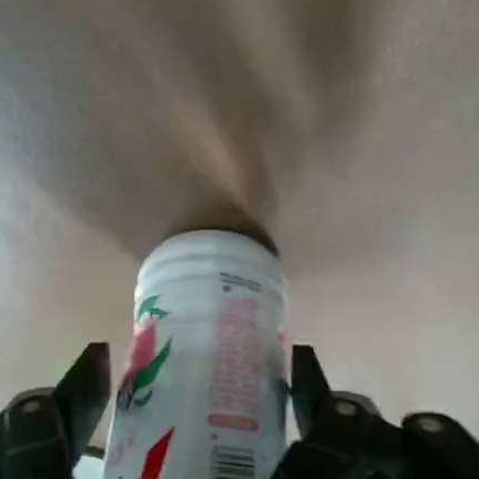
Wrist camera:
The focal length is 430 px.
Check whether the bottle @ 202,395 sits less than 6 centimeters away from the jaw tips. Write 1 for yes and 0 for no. 1
